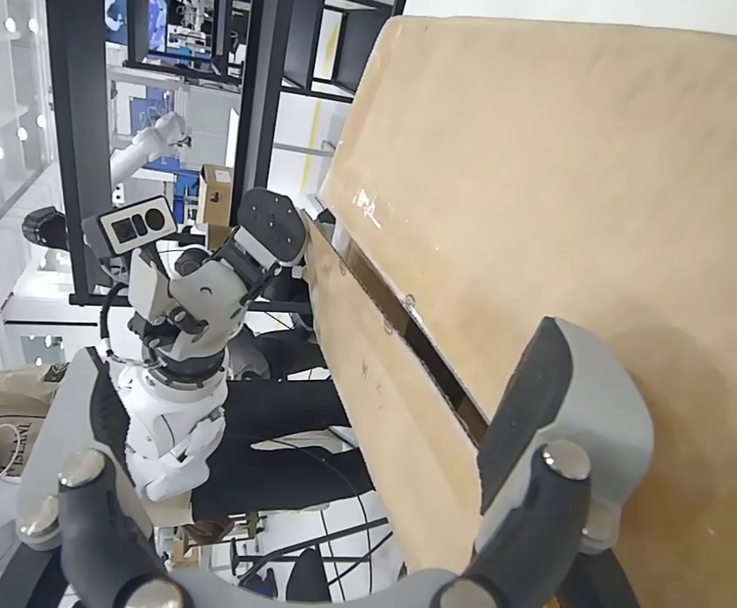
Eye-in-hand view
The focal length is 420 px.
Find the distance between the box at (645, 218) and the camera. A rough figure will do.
5 inches
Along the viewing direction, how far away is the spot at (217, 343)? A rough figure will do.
12 inches
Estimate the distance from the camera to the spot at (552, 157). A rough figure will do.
5 inches
